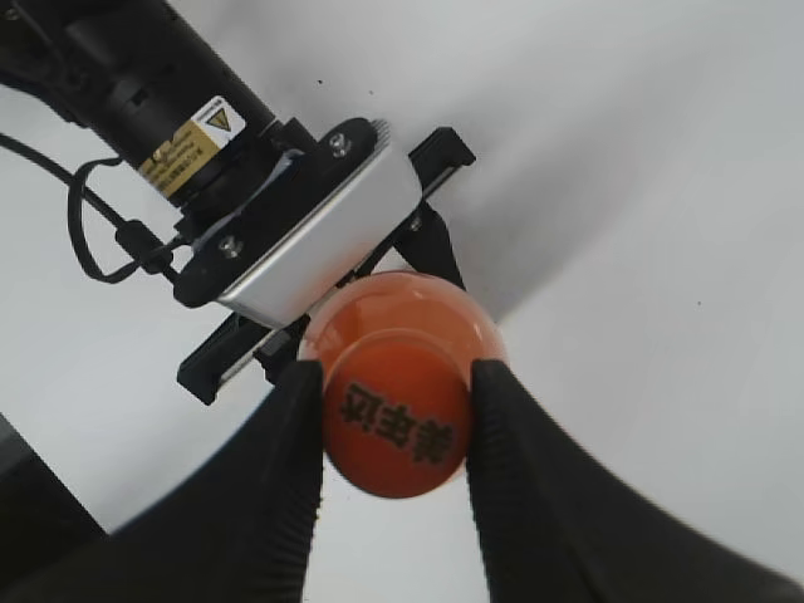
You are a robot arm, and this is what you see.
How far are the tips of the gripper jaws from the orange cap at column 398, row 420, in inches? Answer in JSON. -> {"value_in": 0.4}
